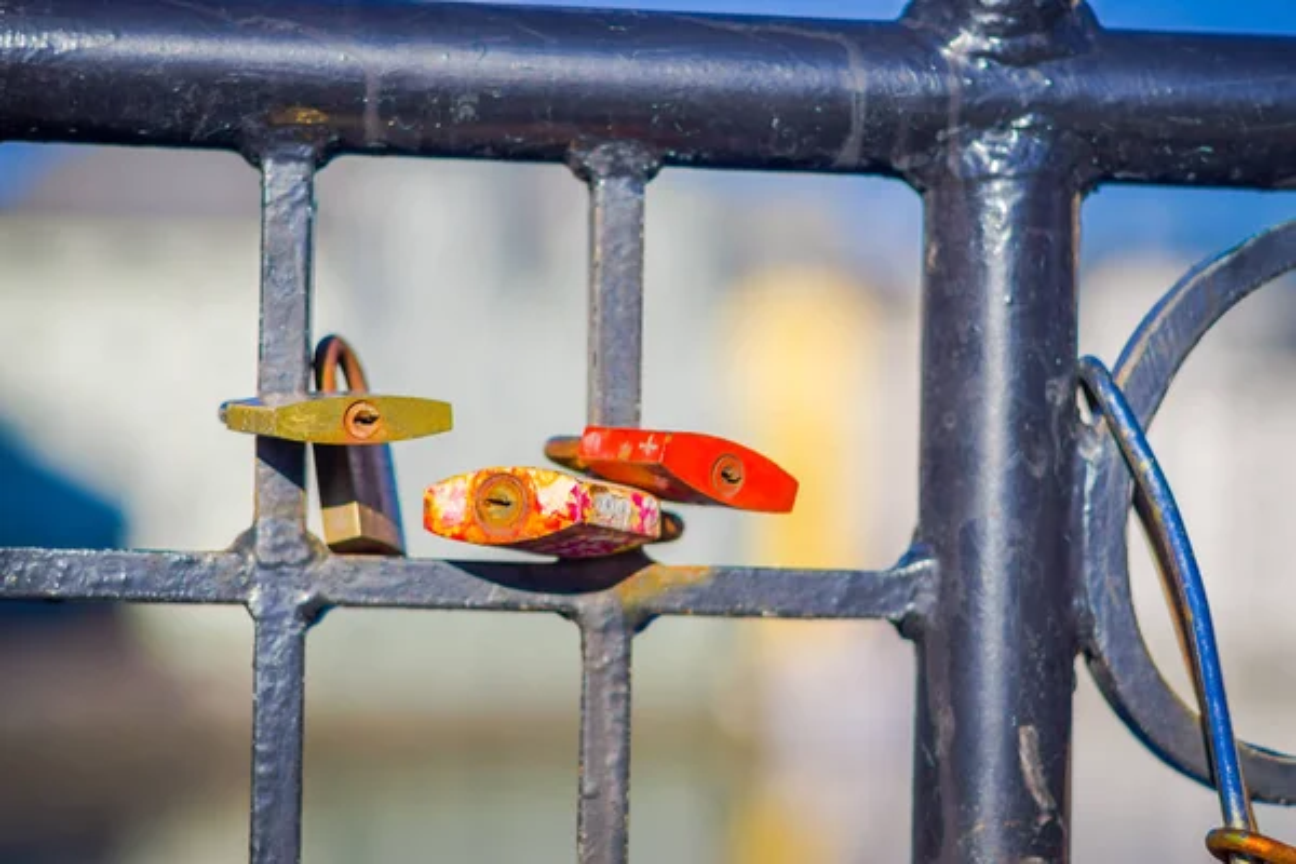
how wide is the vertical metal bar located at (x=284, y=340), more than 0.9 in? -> No
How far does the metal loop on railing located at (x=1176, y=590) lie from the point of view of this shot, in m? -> 0.590 m
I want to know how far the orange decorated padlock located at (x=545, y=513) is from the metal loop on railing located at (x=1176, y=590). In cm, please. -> 14.2 cm
